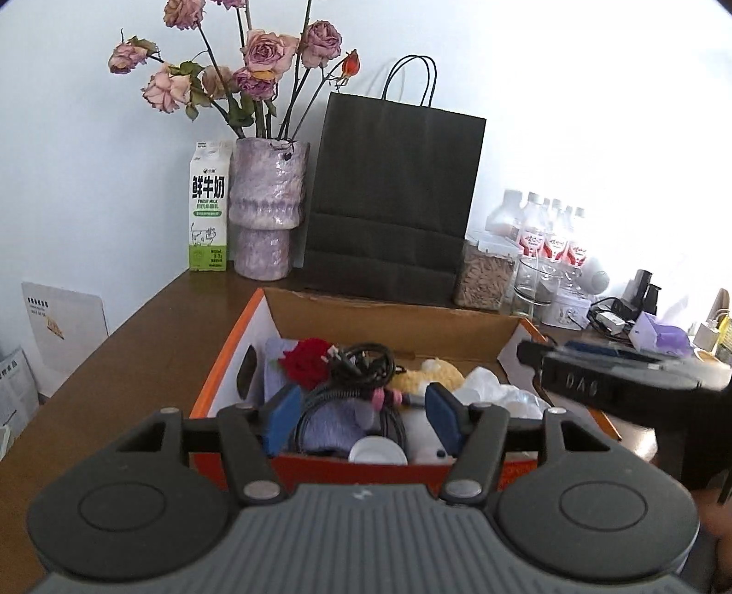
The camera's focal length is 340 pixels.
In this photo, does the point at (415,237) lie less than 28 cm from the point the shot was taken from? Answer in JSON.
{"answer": false}
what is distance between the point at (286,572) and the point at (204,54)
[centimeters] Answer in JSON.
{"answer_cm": 76.6}
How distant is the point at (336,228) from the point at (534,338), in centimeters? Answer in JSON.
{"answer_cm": 34.5}
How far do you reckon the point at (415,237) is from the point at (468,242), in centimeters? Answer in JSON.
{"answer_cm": 9.2}
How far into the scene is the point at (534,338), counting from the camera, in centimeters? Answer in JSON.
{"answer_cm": 37.9}
